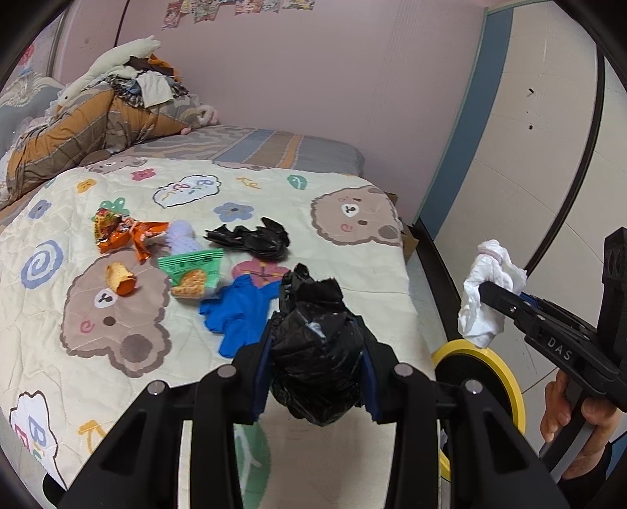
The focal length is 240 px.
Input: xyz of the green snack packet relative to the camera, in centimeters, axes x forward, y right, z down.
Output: (23.7, -13.1, 0.9)
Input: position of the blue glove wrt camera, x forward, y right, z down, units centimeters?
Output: (24.1, -7.8, 5.0)
